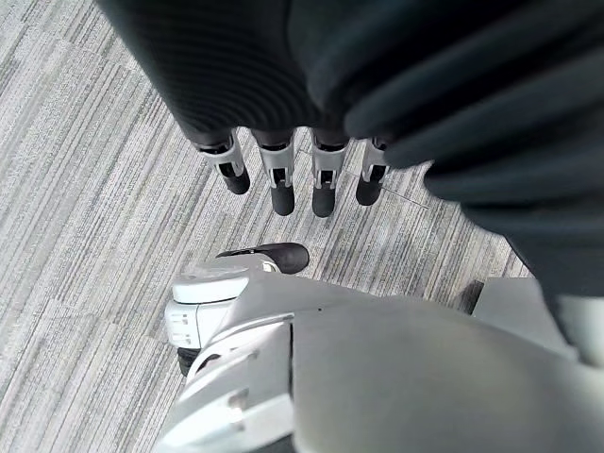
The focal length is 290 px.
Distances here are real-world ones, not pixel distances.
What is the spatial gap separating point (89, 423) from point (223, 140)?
22.31 inches

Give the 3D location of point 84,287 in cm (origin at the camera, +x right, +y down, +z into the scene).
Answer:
(-35.8, 6.9, 47.0)

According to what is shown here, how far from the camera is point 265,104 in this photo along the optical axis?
0.081 meters

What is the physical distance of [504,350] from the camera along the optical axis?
0.081 m

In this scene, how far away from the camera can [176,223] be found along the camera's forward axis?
19.49 inches

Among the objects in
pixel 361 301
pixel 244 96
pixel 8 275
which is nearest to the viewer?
pixel 244 96

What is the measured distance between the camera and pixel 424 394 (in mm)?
67

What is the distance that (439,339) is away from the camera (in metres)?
0.086

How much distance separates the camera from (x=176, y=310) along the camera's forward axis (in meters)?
0.251

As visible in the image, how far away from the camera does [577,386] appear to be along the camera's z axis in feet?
0.227

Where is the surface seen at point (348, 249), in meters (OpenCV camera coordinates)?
(0.075, 0.010, 0.542)

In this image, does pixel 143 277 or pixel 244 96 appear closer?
pixel 244 96

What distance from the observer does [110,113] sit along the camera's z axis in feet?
1.612

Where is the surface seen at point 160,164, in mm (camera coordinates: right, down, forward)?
(-250, -135, 498)

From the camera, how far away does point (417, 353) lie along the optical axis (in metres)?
0.080

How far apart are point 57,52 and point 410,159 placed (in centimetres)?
68.1

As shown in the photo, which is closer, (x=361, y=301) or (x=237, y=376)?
(x=237, y=376)

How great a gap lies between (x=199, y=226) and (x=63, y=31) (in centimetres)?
40.5

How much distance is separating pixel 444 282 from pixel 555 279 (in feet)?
1.718

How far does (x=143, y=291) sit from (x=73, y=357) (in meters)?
0.144

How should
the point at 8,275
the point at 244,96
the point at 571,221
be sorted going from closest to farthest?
the point at 571,221
the point at 244,96
the point at 8,275

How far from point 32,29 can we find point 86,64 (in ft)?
0.359
